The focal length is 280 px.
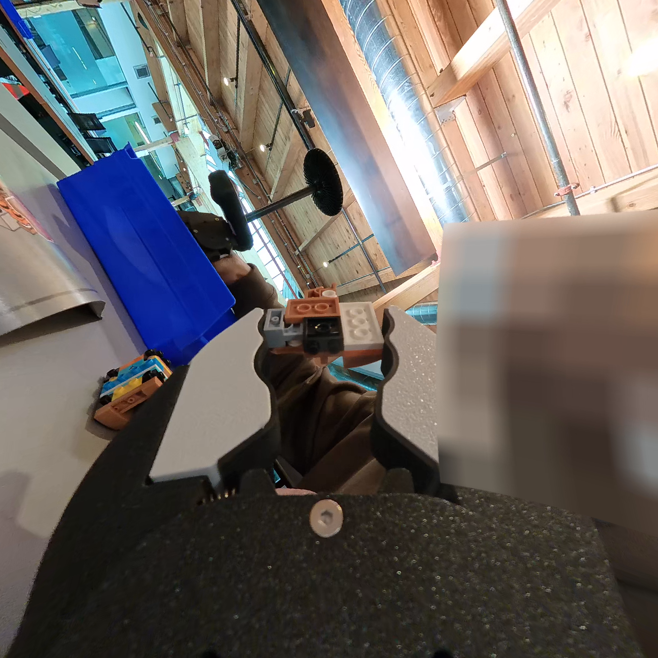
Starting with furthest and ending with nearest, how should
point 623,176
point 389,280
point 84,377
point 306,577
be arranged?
point 389,280
point 623,176
point 84,377
point 306,577

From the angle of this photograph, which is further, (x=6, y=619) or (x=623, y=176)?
(x=623, y=176)

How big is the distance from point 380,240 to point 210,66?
5.216 metres

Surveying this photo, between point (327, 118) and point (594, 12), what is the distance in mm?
1643

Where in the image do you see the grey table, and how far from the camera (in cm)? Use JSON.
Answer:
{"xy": [45, 410], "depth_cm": 11.7}

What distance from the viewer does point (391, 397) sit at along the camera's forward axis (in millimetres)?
79

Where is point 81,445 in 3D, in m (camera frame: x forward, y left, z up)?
(0.124, 0.111, -0.052)

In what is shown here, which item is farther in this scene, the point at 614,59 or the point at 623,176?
the point at 623,176

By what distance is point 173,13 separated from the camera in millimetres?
4917

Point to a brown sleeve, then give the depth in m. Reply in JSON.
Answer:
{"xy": [320, 410], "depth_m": 0.439}

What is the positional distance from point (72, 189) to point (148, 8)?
7.679 m

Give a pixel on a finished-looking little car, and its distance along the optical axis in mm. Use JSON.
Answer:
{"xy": [132, 390], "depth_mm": 150}

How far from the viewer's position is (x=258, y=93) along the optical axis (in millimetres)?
4770

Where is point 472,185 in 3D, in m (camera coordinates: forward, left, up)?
(2.470, -1.277, 1.281)

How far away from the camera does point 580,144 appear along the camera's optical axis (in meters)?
1.850

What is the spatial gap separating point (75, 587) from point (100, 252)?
14.81 inches

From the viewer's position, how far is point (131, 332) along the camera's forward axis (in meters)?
0.277

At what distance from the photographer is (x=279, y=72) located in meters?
3.959

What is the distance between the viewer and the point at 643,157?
1.657 metres

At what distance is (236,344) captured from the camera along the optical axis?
0.329 feet

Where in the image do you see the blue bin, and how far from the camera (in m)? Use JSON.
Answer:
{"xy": [141, 256], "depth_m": 0.319}
